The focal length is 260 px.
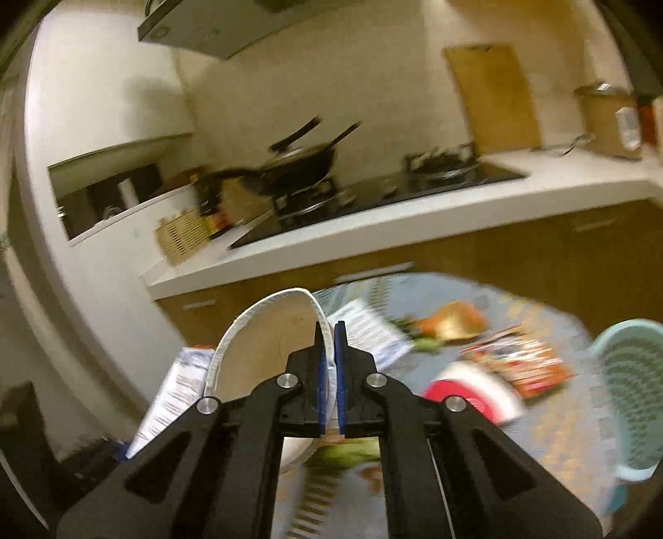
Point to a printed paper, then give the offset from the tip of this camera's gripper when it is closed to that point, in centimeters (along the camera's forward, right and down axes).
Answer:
(369,332), offset (16.4, 4.5, 3.8)

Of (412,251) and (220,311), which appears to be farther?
(220,311)

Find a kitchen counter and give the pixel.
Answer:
(373, 232)

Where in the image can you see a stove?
(373,192)

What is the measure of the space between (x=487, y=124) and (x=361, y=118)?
0.483 meters

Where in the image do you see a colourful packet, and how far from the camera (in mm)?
[522,363], 180 mm

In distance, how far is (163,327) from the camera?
70.0 centimetres

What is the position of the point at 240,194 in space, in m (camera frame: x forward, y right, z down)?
(0.956, -0.361, -0.303)

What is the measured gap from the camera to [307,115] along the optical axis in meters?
0.862

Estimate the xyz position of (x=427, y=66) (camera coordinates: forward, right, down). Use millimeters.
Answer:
(665, 359, -747)

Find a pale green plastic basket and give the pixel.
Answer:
[634, 398]

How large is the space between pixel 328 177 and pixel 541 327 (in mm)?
662

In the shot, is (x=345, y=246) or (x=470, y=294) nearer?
(x=470, y=294)

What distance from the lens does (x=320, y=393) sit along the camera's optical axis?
0.246 feet

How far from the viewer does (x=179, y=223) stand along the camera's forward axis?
757 millimetres

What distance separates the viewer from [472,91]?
65.4 centimetres

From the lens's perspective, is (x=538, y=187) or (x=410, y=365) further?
(x=538, y=187)

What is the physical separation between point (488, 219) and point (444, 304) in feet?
0.564

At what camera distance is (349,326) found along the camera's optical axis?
31.7 centimetres

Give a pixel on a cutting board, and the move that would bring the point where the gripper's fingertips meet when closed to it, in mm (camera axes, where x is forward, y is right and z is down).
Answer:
(493, 95), offset (503, 603, -676)

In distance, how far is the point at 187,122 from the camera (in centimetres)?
91.3

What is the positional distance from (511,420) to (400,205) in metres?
0.398

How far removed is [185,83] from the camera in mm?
851
